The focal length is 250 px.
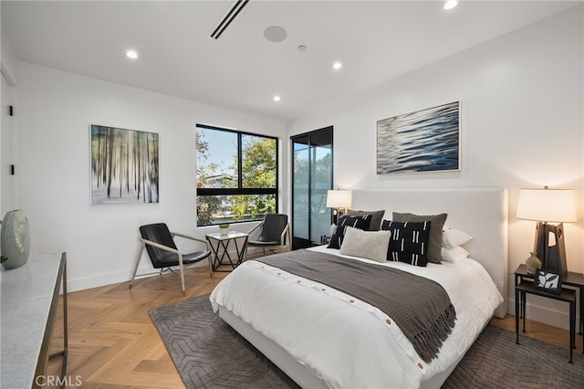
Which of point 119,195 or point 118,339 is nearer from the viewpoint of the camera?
point 118,339

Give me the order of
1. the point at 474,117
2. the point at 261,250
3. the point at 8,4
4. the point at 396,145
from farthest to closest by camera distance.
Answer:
1. the point at 261,250
2. the point at 396,145
3. the point at 474,117
4. the point at 8,4

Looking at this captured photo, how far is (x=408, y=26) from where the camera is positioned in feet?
7.86

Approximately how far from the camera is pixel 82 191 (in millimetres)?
3350

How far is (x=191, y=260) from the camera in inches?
136

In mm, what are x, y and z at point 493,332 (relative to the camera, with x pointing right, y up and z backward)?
(1833, -1260, -2311)

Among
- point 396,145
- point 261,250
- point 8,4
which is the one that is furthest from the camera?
point 261,250

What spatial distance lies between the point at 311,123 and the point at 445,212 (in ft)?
9.60

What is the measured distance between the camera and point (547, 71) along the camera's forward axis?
2.41 metres

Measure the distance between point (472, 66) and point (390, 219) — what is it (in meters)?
1.99

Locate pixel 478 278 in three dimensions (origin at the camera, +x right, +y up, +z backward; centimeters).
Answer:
(172, -78, -234)

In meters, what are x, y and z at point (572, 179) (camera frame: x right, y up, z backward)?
(2.53, 0.14, -2.29)

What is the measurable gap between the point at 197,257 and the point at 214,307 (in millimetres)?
1247

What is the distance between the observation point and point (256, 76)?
3400 millimetres

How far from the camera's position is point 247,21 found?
7.59 feet

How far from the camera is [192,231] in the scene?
4.34 meters

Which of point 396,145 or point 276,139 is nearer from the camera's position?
point 396,145

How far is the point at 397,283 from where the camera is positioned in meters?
1.89

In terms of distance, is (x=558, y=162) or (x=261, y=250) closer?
(x=558, y=162)

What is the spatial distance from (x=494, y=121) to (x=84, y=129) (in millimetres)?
4957

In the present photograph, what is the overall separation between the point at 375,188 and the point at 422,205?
0.80 metres

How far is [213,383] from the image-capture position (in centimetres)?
173

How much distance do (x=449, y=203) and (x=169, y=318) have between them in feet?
10.8
